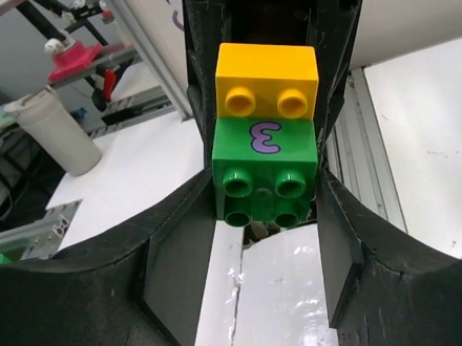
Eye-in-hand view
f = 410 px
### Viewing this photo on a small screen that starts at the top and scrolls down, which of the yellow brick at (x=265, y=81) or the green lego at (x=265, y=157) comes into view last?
the green lego

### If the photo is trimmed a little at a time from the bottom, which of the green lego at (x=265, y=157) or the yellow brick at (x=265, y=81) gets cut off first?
the green lego

